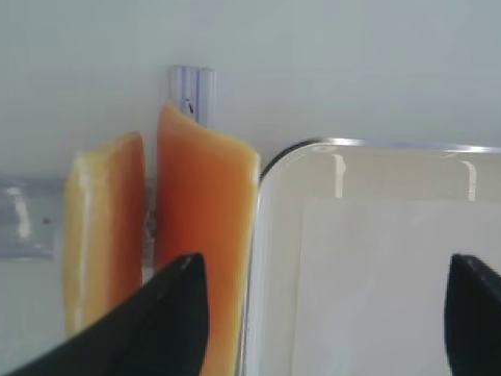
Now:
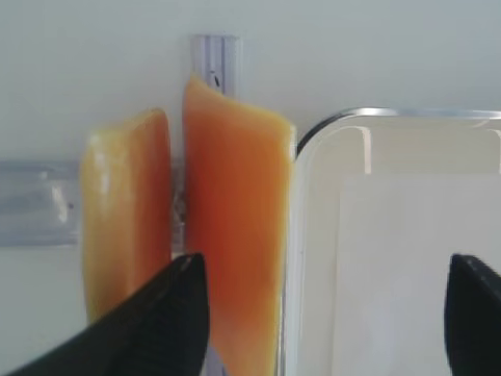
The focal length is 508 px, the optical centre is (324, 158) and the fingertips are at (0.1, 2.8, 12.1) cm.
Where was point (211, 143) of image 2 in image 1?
[183, 165]
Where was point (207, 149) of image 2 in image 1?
[179, 171]
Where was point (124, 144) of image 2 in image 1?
[105, 165]
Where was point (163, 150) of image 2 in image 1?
[139, 171]
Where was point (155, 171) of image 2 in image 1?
[131, 190]
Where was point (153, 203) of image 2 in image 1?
[127, 220]
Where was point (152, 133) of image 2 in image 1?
[129, 156]
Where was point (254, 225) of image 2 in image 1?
[219, 241]
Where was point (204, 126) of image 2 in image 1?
[177, 150]
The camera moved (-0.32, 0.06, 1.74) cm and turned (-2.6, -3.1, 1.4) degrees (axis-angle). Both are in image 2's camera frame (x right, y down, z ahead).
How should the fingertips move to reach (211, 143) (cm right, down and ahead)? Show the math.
Same point in image 1: (183, 165)
Lens distortion: small
Corrected for the turn = (183, 165) rotated by (2.6, 3.1, -1.4) degrees = (212, 145)
Shift in y = 145 - 143 = 2 px, too small to triangulate
Depth ~ 16.4 cm
Right of the camera = (x - centre x) * depth / focal length = (211 - 324) * 16.4 / 508 = -3.6 cm
Down from the camera = (y - centre y) * depth / focal length = (143 - 158) * 16.4 / 508 = -0.5 cm
From the fingertips = (right, down, depth) - fingertips = (-3.6, -0.5, 16.4) - (0.1, 2.8, 12.1) = (-3.7, -3.3, 4.3) cm
Between the fingers? no
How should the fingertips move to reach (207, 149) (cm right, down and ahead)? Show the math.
Same point in image 1: (179, 171)
Lens distortion: small
Corrected for the turn = (179, 171) rotated by (2.6, 3.1, -1.4) degrees = (208, 151)
Shift in y = 151 - 149 = 2 px, too small to triangulate
Depth ~ 16.9 cm
Right of the camera = (x - centre x) * depth / focal length = (207 - 324) * 16.9 / 508 = -3.9 cm
Down from the camera = (y - centre y) * depth / focal length = (149 - 158) * 16.9 / 508 = -0.3 cm
From the fingertips = (right, down, depth) - fingertips = (-3.9, -0.3, 16.9) - (0.1, 2.8, 12.1) = (-4.0, -3.1, 4.8) cm
Between the fingers? no
